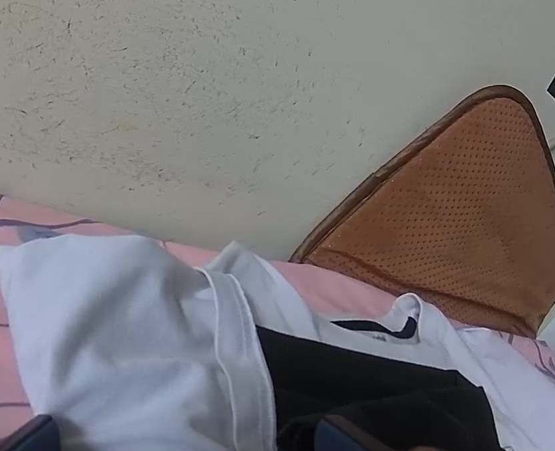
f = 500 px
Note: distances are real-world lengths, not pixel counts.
| Distance (the spot at column 20, row 37, the spot at column 140, row 309) | 15 centimeters. |
| the spot at column 100, row 37 rearward offset from the spot at column 103, row 245 | 5 centimeters. |
| less depth (the spot at column 140, row 309 vs the spot at column 368, row 92) | The spot at column 140, row 309. |
| the spot at column 194, row 436-to-spot at column 185, row 383 depth gap | 2 centimeters. |
| the spot at column 20, row 37 observed depth | 21 centimeters. |
